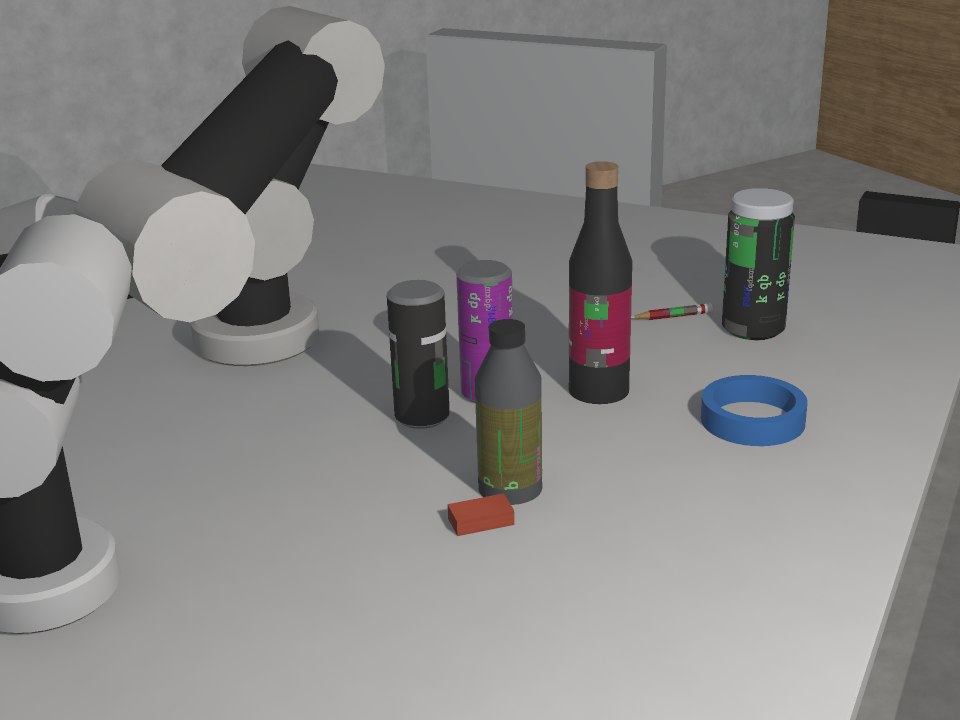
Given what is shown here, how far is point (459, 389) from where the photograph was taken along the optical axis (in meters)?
1.28

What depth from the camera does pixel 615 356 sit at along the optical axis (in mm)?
1225

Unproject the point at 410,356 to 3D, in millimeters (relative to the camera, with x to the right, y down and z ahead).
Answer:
(-64, -3, 1173)

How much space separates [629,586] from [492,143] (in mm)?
2209

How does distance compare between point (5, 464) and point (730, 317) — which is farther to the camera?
point (730, 317)

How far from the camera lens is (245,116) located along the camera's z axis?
44.50 inches

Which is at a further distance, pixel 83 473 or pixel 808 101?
pixel 808 101

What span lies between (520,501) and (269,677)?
28.3cm

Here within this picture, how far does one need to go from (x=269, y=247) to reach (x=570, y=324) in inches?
12.66

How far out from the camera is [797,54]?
189.32 inches

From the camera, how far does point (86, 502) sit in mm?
1109

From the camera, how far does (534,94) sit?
2971mm

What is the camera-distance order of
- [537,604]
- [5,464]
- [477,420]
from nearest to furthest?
[5,464], [537,604], [477,420]

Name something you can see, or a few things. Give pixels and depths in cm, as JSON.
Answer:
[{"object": "bottle", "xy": [600, 295], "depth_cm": 119.4}]

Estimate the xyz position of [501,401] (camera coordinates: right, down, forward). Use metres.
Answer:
(0.018, 0.034, 1.043)

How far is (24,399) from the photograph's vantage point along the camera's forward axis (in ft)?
2.86

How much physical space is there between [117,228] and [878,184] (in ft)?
13.38

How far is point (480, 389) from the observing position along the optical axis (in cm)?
105.1
